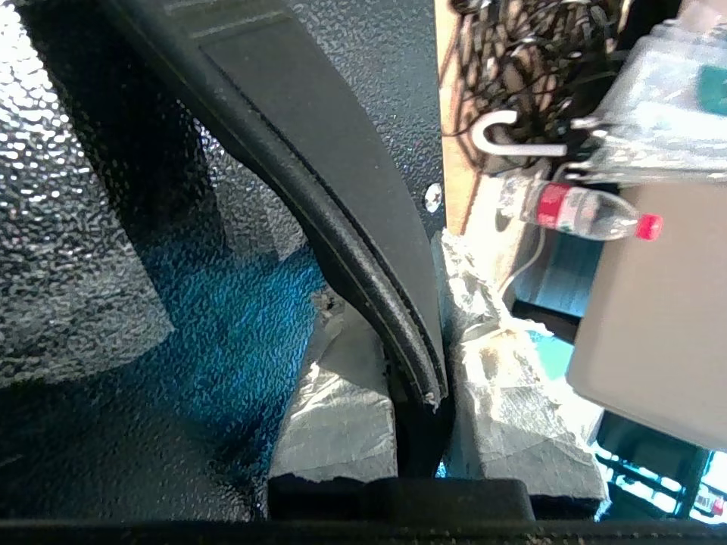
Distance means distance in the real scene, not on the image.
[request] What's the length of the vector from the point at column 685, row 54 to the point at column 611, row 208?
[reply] 0.192 meters
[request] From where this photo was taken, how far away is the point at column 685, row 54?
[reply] 0.538 meters
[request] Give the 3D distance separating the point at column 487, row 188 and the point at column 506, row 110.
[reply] 0.116 meters
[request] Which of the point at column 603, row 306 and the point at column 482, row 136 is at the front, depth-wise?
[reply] the point at column 482, row 136
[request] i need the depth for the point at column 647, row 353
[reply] 0.689 meters
